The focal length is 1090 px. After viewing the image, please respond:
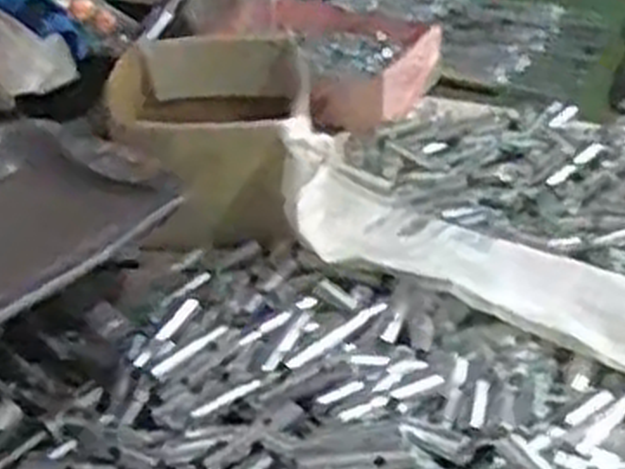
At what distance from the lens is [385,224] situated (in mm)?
724

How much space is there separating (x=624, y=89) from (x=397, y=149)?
0.918 ft

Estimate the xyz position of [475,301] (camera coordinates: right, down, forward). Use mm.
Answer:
(85, 36, 578)

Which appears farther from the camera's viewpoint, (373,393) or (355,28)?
(355,28)

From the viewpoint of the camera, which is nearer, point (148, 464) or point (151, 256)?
point (148, 464)

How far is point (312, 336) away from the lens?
56.5 centimetres

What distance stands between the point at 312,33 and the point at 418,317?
0.524 meters

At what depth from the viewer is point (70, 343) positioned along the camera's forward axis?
0.649 metres

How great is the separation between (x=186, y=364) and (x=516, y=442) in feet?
0.612

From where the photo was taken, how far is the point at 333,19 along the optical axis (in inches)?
41.45

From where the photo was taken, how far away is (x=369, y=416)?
19.40 inches

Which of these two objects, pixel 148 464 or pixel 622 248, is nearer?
pixel 148 464

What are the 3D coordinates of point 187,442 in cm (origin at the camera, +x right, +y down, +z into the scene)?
(-6.0, 10.1, 52.5)

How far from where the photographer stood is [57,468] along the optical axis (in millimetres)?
558

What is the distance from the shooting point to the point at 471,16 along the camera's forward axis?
4.005 ft

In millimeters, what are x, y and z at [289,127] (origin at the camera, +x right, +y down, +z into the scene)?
(-13, -60, 620)

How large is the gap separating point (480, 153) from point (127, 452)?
1.356ft

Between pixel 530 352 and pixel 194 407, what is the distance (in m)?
0.174

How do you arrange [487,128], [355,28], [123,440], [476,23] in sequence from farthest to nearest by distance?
[476,23] → [355,28] → [487,128] → [123,440]

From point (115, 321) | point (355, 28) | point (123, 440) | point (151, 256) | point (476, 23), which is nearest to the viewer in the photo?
point (123, 440)

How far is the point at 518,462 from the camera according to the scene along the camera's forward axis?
1.541 ft

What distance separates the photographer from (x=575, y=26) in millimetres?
1121

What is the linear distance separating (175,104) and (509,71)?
1.206 feet
